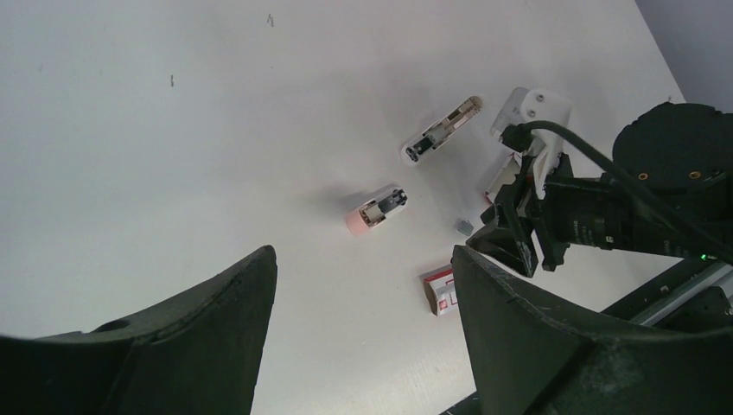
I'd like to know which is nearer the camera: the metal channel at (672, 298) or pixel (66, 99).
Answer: Pixel (66, 99)
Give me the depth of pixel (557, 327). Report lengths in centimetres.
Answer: Approximately 6.9 centimetres
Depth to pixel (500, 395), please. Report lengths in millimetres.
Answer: Approximately 96 millimetres
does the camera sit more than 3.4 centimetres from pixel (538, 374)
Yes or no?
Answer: Yes
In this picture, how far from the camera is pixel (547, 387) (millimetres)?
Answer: Approximately 72 millimetres
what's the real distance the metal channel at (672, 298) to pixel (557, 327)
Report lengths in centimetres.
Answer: Approximately 59.7 centimetres
